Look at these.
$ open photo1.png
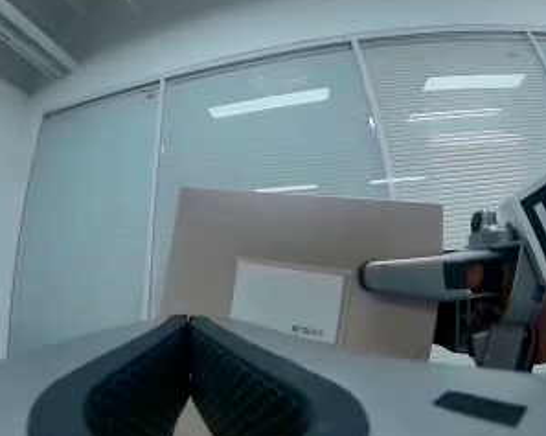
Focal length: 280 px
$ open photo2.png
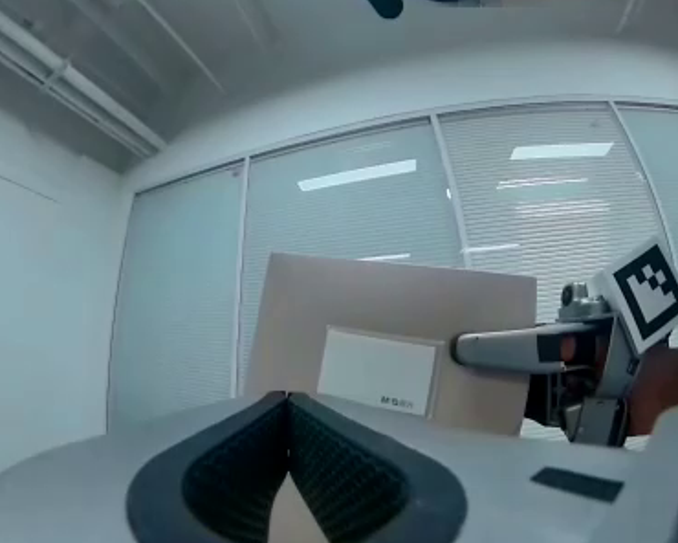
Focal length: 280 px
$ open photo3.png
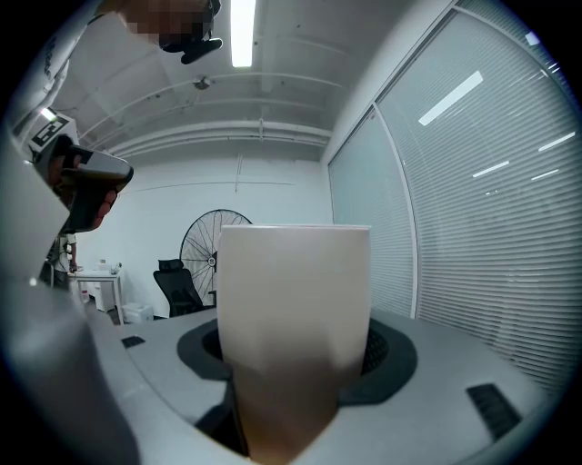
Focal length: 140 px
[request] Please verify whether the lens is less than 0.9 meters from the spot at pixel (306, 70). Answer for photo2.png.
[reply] nope
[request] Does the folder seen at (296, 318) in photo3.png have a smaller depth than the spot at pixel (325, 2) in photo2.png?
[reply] yep
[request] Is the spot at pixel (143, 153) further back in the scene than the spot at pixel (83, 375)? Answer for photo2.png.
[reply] yep
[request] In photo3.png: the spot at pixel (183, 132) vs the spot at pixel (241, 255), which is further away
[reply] spot at pixel (183, 132)
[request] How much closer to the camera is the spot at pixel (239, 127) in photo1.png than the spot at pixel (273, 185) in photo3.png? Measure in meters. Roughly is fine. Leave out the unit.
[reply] 0.7
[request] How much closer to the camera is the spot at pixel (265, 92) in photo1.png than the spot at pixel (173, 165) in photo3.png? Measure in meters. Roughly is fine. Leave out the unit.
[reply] 0.4
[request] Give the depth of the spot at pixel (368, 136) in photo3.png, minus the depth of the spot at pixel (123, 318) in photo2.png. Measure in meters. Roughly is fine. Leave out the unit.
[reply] -0.5
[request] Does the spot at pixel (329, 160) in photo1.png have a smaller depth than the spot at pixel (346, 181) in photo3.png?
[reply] yep
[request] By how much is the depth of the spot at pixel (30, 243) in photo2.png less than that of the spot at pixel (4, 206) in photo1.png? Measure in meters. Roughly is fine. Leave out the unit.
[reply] 0.3
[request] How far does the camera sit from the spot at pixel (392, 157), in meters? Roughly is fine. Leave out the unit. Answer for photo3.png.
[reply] 0.8
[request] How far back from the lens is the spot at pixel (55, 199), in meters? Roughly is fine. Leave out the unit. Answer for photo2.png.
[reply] 1.4
